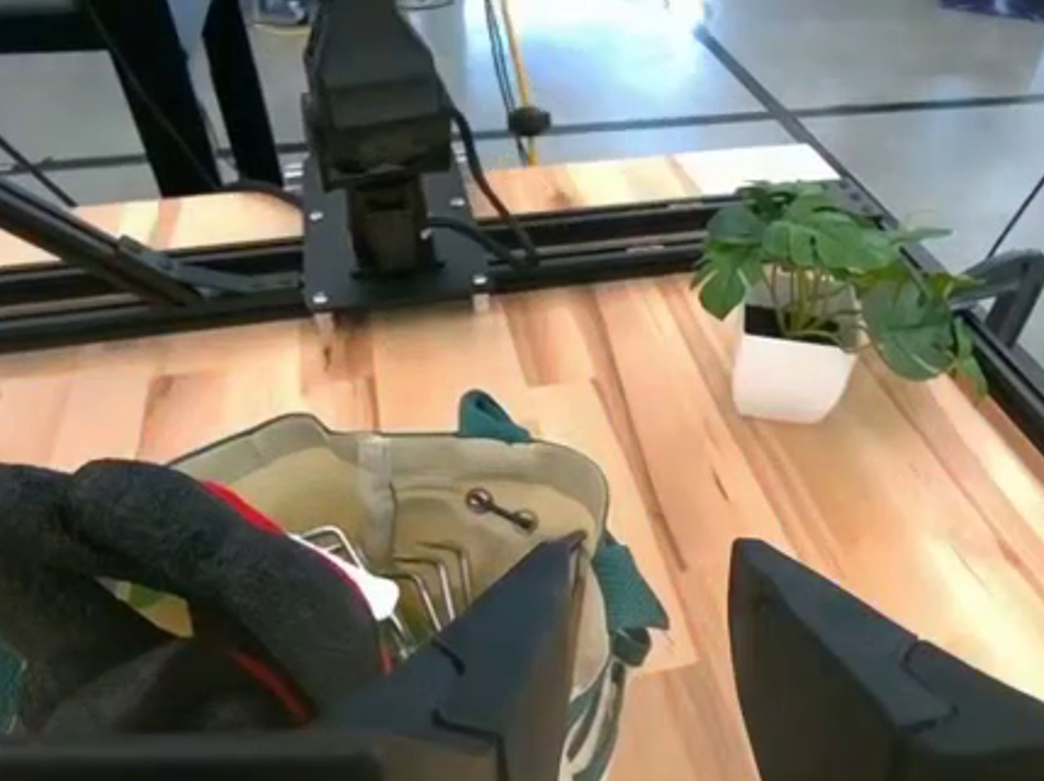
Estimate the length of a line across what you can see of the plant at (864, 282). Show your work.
Physical span ≈ 13.5 cm
Edge pixels: (709, 233), (952, 310)
Span in pixels = √((952 - 709)² + (310 - 233)²) = 255 px
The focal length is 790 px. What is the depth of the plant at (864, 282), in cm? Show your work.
Depth = focal length · physical span / span in pixels = 790 · 13.5 / 255 = 41.8 cm
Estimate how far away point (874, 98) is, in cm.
292.3
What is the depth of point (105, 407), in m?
0.469
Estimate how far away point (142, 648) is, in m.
0.174
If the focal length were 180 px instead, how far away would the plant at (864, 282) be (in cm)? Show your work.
Depth = focal length · physical span / span in pixels = 180 · 13.5 / 255 = 9.5 cm
